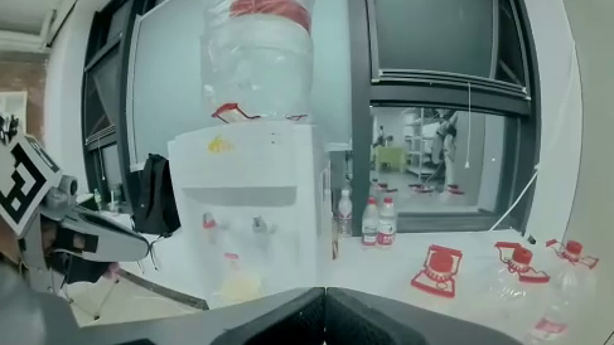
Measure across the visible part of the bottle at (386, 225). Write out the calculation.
Real size ≈ 19.7 cm
Opposite edges: (386, 197), (386, 246)
Size in the image = 246 − 197 = 49 px
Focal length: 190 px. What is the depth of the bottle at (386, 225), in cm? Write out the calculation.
Distance from the camera = focal length × real size ÷ size in the image = 190 × 19.7 ÷ 49 = 76.4 cm
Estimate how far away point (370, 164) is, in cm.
81.6
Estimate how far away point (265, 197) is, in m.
0.345
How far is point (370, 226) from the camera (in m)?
0.723
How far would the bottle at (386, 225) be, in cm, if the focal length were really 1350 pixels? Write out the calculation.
Distance from the camera = focal length × real size ÷ size in the image = 1350 × 19.7 ÷ 49 = 542.8 cm
